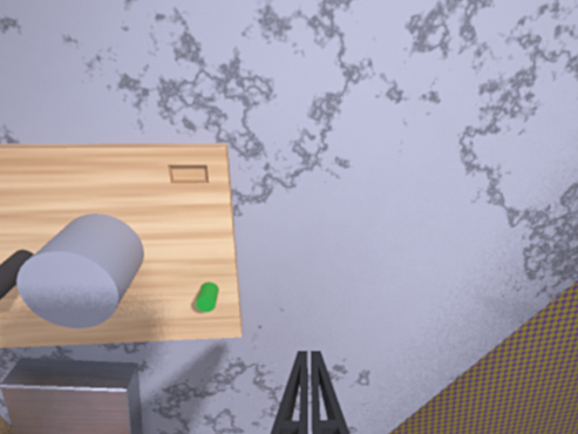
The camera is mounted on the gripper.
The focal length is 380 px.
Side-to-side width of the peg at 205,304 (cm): 0.9
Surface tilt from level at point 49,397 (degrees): 0
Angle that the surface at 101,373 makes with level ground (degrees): 90
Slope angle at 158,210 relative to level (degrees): 0
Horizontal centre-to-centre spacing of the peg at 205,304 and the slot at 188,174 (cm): 6.1
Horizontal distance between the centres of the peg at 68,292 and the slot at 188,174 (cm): 5.6
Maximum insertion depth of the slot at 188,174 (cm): 0.5
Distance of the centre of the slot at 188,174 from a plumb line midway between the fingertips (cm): 5.1
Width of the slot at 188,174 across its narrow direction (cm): 0.8
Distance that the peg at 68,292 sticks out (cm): 3.4
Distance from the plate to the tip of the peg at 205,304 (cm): 1.2
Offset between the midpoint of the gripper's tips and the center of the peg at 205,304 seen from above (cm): 5.6
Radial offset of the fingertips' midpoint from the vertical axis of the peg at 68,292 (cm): 9.0
